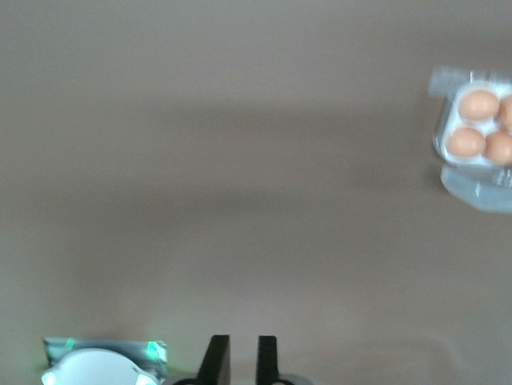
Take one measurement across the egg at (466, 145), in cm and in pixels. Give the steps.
Actual size ≈ 3.6 cm
Edges: (466, 127), (466, 157)
Size in pixels = 157 - 127 = 30 px
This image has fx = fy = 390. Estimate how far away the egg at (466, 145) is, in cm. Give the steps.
Distance = focal length * actual size / size in pixels = 390 * 3.6 / 30 = 46.8 cm
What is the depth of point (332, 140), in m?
0.503
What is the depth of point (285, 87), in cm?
46.9
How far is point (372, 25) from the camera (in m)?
0.444
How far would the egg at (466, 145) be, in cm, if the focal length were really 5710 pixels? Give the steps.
Distance = focal length * actual size / size in pixels = 5710 * 3.6 / 30 = 685.2 cm
